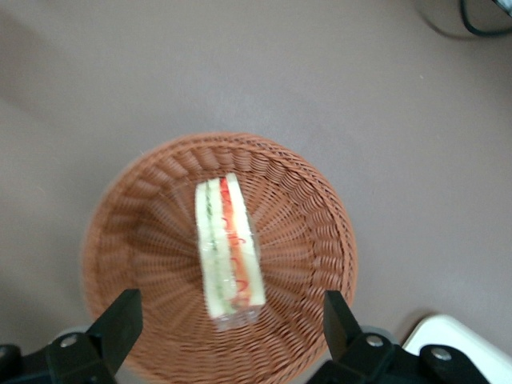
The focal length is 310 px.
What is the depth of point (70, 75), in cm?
35.8
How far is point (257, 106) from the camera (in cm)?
37.8
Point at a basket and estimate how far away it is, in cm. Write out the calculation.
Position in the image: (141, 247)
Endpoints: (83, 258), (356, 258)
Span in the image = 356 - 83 = 273 px
Physical span ≈ 29.0 cm
Depth = focal length × physical span / span in the image = 310 × 29.0 / 273 = 32.9 cm
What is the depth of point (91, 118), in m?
0.363
